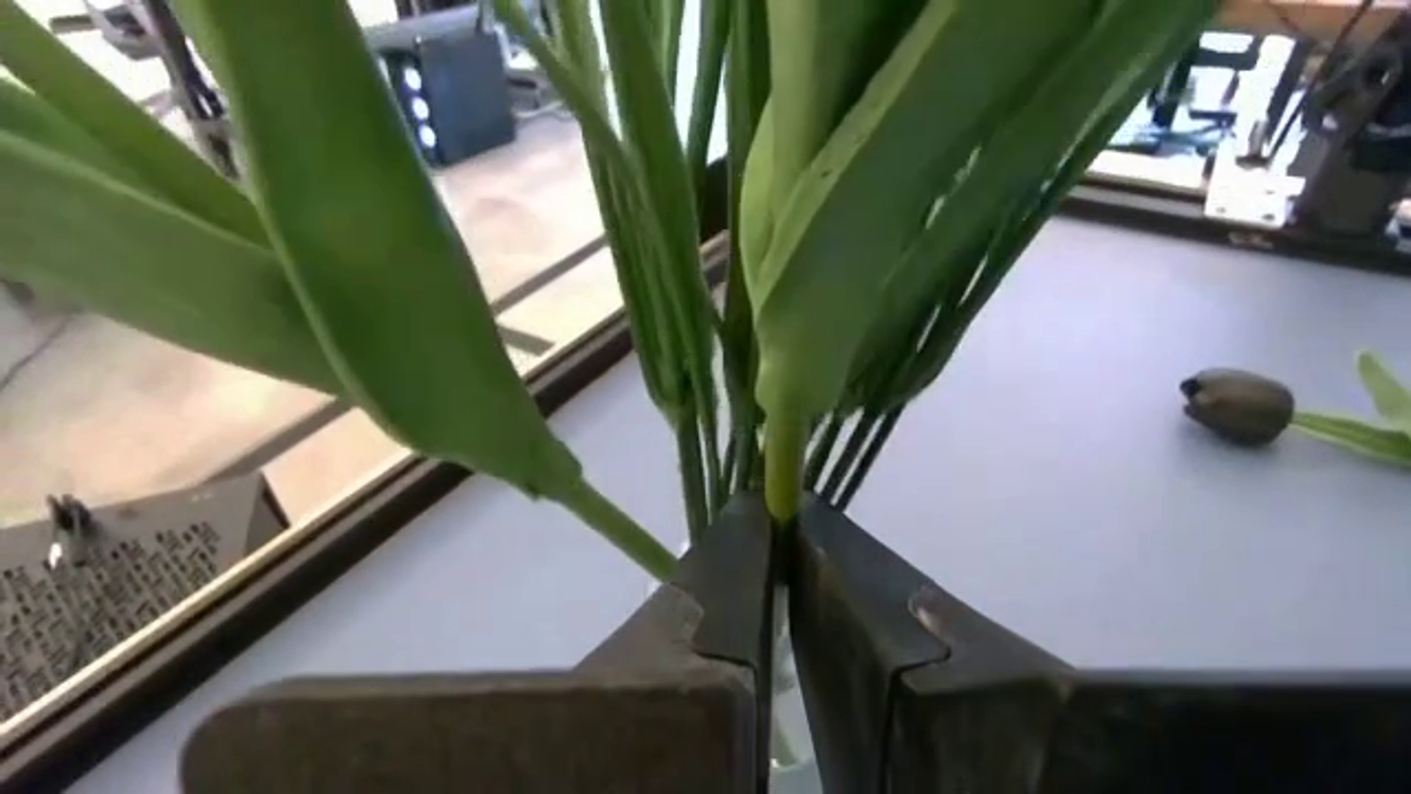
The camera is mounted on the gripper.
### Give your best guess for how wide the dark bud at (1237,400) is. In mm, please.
32 millimetres or so.

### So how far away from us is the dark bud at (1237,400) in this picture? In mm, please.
It's 342 millimetres away.

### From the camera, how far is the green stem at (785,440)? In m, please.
That's 0.095 metres.

